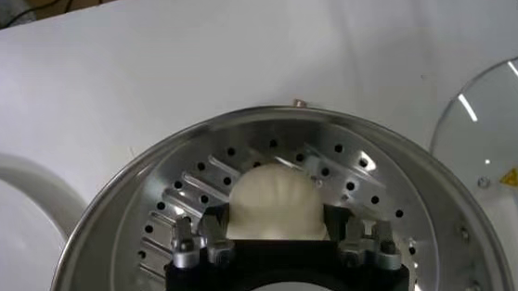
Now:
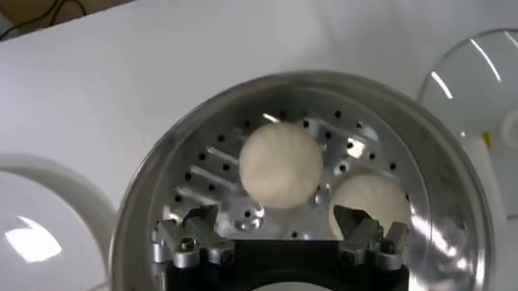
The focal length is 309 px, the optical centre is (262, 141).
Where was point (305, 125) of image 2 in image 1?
[299, 159]
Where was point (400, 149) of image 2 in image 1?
[409, 194]
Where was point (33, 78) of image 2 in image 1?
[20, 74]
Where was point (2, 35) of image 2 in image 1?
[15, 18]
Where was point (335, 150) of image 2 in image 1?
[333, 190]
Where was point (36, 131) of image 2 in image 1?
[20, 130]
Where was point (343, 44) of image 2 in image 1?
[358, 58]
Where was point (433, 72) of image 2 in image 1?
[459, 95]
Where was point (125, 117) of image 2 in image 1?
[114, 122]
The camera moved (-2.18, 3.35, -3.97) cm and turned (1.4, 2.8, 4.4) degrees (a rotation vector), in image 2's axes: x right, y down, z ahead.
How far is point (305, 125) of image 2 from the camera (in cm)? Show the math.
Match in image 1: (299, 159)
Lens distortion: small
With the camera's turn undone = (299, 159) rotated by (-1.4, -2.8, -4.4) degrees = (285, 164)
Parallax in y = 164 - 125 = 39 px
Pixels from centre = 164 - 141 = 23 px
Depth = (focal length * move down - pixels from centre * move ahead) / parallax = (309 * 3.35 - 23 * (-3.97)) / 39 = (1035.15 - (-91.31)) / 39 = 1126.46 / 39 = 28.9 cm
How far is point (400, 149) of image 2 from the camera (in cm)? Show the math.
Match in image 1: (409, 194)
Lens distortion: small
With the camera's turn undone = (409, 194) rotated by (-1.4, -2.8, -4.4) degrees = (395, 190)
Parallax in y = 190 - 149 = 41 px
Pixels from centre = 190 - 141 = 49 px
Depth = (focal length * move down - pixels from centre * move ahead) / parallax = (309 * 3.35 - 49 * (-3.97)) / 41 = (1035.15 - (-194.53)) / 41 = 1229.68 / 41 = 30.0 cm
